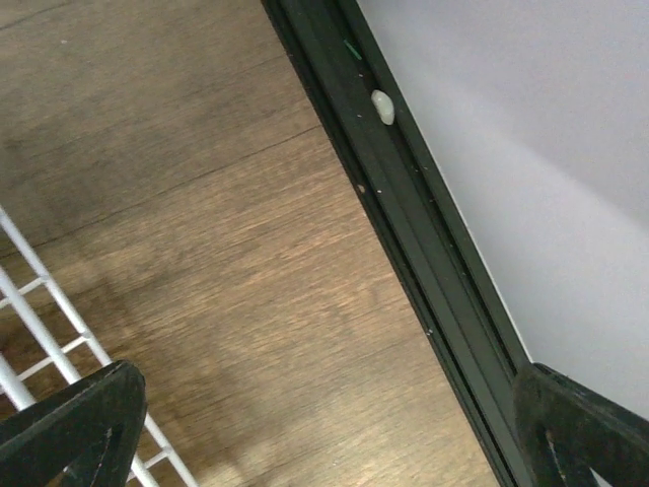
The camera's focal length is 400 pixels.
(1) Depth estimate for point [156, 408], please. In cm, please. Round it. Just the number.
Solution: 19
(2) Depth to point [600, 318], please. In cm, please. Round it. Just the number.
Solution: 16
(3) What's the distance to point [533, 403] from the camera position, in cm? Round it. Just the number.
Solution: 8
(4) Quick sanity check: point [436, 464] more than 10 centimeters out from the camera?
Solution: Yes
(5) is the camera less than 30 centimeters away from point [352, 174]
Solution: Yes
